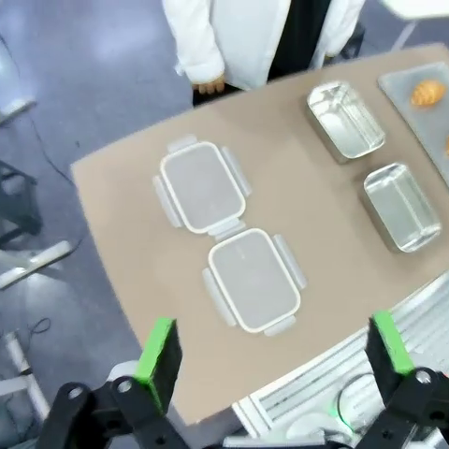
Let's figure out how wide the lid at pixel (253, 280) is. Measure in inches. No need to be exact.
5 inches.
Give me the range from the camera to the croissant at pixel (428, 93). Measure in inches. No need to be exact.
32 inches.
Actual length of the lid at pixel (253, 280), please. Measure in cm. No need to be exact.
19 centimeters.
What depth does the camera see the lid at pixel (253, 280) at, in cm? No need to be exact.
66 centimeters.
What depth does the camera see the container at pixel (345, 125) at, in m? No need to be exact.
0.79 meters.
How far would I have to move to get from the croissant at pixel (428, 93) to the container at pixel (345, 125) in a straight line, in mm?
287 millimeters.
